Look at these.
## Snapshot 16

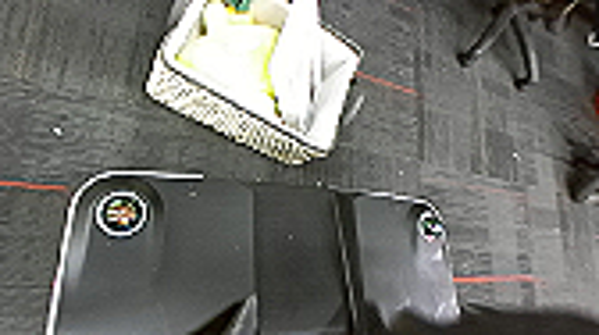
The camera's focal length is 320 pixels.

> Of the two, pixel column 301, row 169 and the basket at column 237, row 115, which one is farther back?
pixel column 301, row 169
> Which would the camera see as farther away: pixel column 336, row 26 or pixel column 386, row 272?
pixel column 336, row 26
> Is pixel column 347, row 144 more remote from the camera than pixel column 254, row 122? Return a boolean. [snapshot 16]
true
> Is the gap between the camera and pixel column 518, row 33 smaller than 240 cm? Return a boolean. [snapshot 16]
true
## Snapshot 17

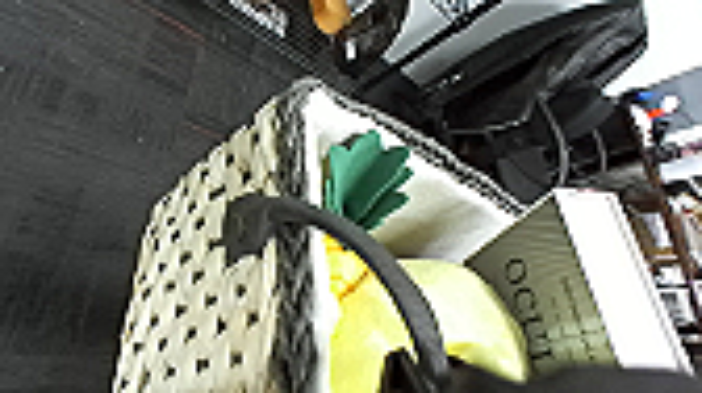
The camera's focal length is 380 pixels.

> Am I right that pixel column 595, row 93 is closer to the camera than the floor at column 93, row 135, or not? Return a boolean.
false
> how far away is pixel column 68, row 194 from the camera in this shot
76.2 cm
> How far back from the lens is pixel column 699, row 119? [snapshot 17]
175.3 cm
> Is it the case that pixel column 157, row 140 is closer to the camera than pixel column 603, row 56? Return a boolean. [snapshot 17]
true
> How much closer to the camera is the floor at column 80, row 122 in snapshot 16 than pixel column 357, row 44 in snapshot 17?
48.0 cm
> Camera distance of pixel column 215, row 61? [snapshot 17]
110.6 cm
